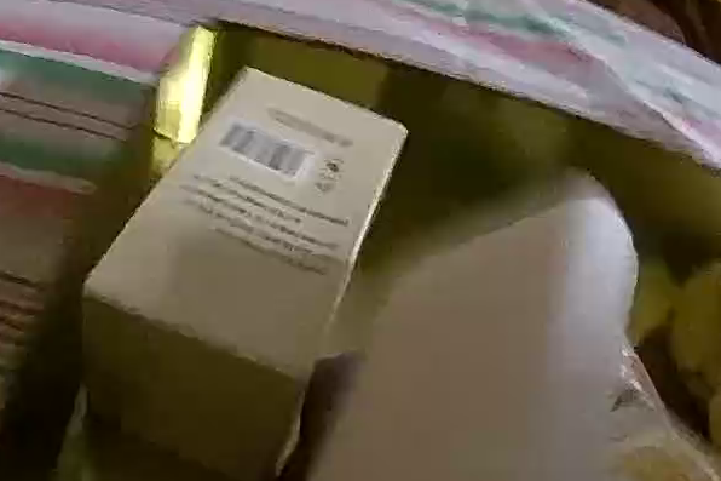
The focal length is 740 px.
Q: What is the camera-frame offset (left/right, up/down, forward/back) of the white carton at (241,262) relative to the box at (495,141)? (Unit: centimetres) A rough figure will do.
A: 7 left; 5 down; 9 back
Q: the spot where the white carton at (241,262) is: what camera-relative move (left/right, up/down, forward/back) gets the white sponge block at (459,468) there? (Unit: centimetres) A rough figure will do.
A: 4 left; 3 up; 6 forward
